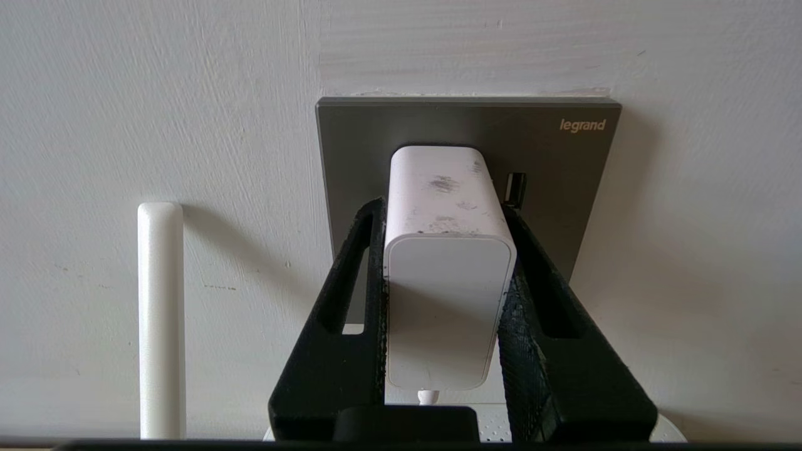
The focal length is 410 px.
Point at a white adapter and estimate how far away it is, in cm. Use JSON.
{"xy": [449, 248], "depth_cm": 9.2}
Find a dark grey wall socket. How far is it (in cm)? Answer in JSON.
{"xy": [541, 138], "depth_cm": 12.0}
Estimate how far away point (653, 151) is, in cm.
12.9
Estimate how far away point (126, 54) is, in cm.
12.1
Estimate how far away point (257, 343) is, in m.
0.191
